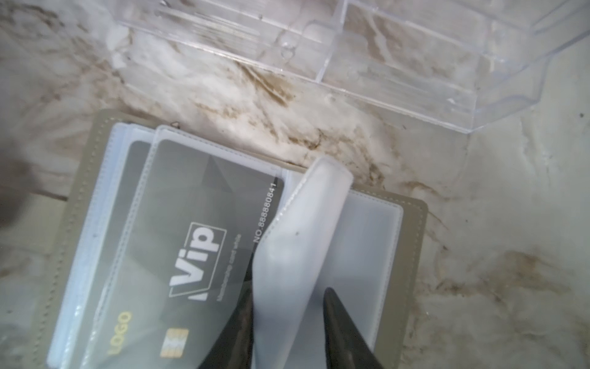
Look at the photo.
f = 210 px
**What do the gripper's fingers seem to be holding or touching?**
A whitish, bent plastic sleeve

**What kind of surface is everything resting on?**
It is a pale, marble-patterned surface with brown veins.

**Depth of pixel x=90, y=264 from the viewer, in centimetres? Answer in a sentence.**
It's about 8.7 centimeters away.

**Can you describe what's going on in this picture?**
A card holder with clear plastic sleeves lies open, with a dark grey card printed with "Vip" showing in one of them. Dark gripper fingers reach in from the bottom edge beside a whitish, curled sleeve. An empty clear plastic tray with compartments sits at the top.

